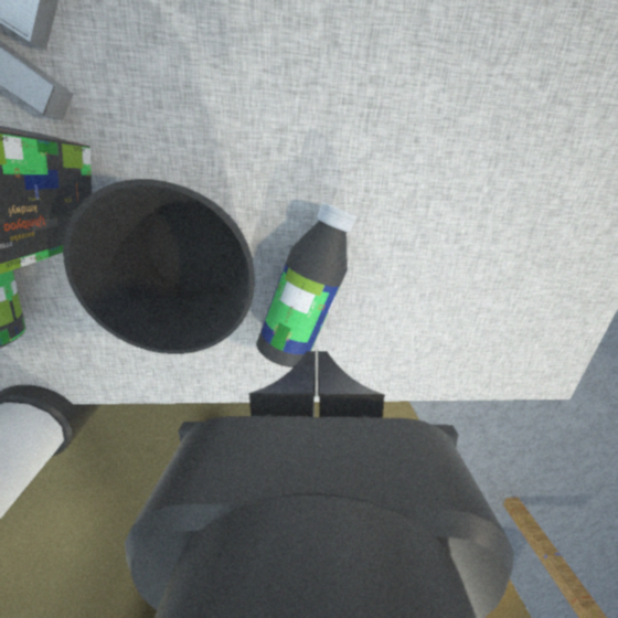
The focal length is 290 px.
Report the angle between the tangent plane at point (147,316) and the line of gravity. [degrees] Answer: About 11 degrees
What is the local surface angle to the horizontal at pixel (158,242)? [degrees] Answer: About 0 degrees
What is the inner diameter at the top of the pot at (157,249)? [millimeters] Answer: About 113 mm
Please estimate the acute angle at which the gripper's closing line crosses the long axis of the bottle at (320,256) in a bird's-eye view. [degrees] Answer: About 68 degrees
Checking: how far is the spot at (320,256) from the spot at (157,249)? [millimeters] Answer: About 149 mm
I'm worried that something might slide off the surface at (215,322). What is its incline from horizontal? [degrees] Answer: About 79 degrees
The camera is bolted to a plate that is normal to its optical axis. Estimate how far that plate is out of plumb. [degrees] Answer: About 66 degrees
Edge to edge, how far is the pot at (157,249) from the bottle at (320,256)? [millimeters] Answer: About 26 mm
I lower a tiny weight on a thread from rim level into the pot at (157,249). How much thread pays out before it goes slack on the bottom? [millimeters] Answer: About 78 mm
